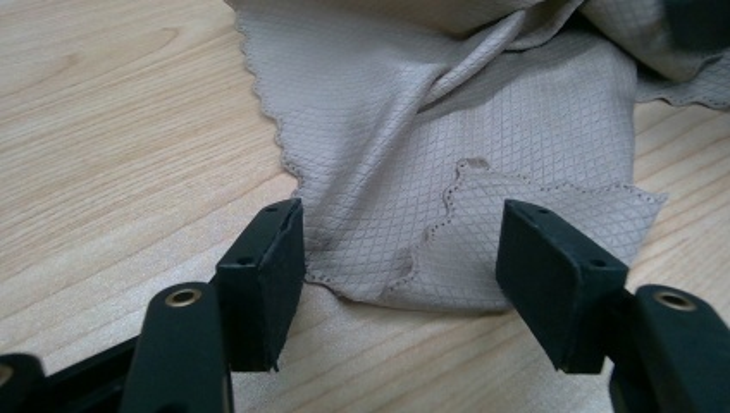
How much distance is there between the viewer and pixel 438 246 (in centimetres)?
11.2

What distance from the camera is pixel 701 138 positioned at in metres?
0.134

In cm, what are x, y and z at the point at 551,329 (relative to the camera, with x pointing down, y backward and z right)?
(2.3, -7.1, 3.5)

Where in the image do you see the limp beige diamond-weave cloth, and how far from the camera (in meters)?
(482, 129), 0.136 meters

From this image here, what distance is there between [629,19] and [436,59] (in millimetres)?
71

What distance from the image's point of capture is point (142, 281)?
10.7 centimetres

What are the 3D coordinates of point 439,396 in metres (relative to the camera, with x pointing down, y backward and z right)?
(0.047, -0.092, 0.018)

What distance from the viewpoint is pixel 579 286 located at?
0.063 m

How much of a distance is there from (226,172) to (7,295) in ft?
0.225

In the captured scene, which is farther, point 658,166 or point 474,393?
point 658,166

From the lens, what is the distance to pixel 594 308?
0.064 m

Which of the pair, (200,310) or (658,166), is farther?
(658,166)

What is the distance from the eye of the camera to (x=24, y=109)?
0.142 meters

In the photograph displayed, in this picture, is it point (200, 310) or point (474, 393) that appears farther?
point (474, 393)

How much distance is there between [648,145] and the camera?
0.132 metres

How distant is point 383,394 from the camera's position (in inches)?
3.63

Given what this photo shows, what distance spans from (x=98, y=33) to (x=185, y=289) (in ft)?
0.532

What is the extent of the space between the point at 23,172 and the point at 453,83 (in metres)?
0.154
